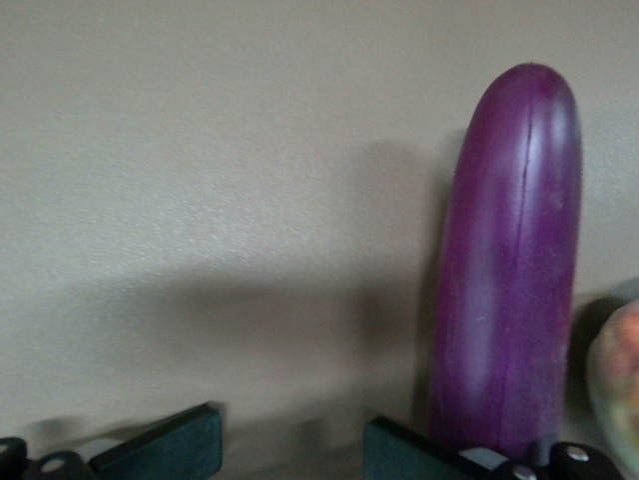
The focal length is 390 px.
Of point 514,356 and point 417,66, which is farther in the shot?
point 417,66

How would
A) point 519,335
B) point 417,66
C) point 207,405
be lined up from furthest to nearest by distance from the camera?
point 417,66
point 207,405
point 519,335

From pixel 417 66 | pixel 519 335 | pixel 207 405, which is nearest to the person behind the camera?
pixel 519 335

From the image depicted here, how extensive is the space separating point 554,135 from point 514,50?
0.269 feet

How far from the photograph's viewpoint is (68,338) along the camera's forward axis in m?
0.125

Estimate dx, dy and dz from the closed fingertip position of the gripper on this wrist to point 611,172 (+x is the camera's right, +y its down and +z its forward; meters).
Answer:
(0.136, -0.093, 0.002)

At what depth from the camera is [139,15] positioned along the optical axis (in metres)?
0.137

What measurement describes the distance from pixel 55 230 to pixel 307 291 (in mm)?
86

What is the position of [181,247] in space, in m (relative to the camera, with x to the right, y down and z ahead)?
(-0.049, 0.001, 0.133)

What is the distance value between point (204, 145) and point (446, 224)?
0.088 m

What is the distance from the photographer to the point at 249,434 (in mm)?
132

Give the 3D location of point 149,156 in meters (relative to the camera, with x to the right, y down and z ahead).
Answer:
(-0.060, -0.030, 0.134)

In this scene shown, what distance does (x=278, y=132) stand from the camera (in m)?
0.142

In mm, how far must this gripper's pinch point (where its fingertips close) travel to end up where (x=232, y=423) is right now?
39

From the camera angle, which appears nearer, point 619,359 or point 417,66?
point 619,359

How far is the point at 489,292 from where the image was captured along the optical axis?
11.0 centimetres

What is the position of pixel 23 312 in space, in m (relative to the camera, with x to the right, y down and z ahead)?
(-0.096, 0.022, 0.123)

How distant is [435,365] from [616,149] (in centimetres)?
13.0

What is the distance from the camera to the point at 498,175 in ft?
0.353

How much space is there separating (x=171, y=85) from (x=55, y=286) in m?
0.079

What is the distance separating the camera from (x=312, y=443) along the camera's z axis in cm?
13.5

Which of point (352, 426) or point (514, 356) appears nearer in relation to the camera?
point (514, 356)

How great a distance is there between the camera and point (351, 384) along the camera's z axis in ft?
0.455

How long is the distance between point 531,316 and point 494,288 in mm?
13

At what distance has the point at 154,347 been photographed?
0.423 feet

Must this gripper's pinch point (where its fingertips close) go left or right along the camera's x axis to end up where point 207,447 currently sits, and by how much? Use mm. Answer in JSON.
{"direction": "left", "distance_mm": 28}
